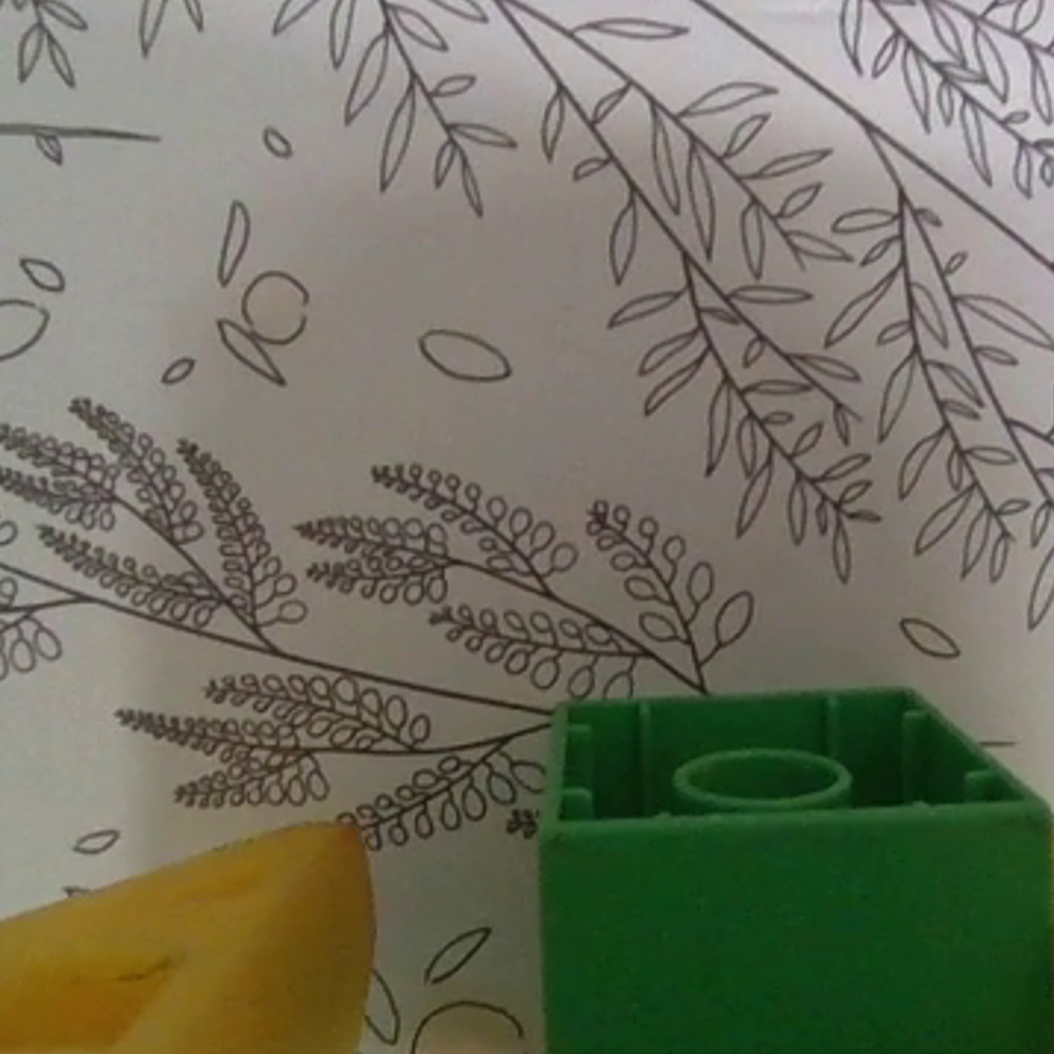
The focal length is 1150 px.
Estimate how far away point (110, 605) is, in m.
0.098
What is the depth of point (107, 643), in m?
0.098
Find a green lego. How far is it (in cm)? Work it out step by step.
Position in the image: (799, 964)
Endpoints: (543, 922), (1052, 922)
Size in pixels = 1052 - 543 = 509 px
Actual size ≈ 3.2 cm
Depth = focal length · actual size / size in pixels = 1150 · 3.2 / 509 = 7.2 cm
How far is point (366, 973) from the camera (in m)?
0.092
